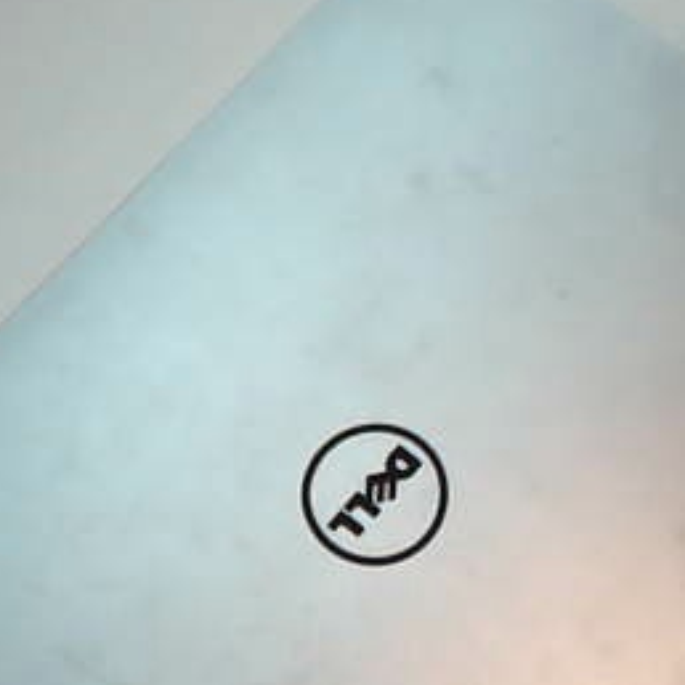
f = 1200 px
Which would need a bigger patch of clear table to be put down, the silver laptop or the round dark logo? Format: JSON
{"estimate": "the silver laptop"}
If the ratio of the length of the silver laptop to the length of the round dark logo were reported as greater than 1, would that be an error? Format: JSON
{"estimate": "no"}
